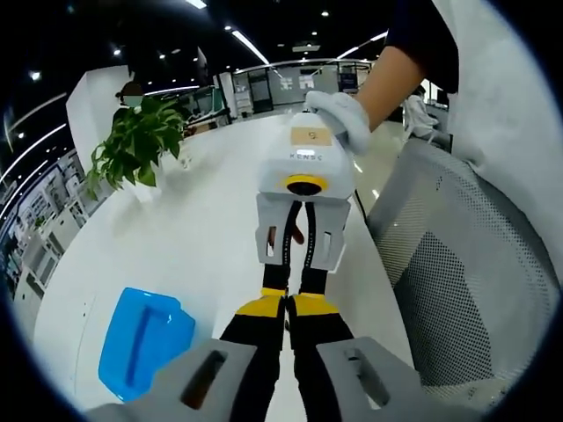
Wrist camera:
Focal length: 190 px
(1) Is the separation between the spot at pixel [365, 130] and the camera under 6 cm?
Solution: no
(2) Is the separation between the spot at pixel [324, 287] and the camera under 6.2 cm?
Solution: no
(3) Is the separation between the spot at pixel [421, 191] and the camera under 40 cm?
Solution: yes
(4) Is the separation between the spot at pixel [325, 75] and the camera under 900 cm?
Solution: yes
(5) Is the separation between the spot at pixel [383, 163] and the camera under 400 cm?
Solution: yes
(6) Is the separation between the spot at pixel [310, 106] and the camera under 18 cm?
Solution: yes
